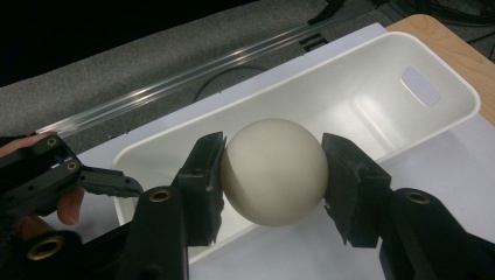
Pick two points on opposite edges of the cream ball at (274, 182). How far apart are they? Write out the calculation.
Physical span ~ 3.9 cm
Opposite edges: (274, 119), (274, 225)
Apparent span = 225 - 119 = 106 px
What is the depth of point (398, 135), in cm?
27.4
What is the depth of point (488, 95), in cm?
31.7
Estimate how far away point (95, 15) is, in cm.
102.7
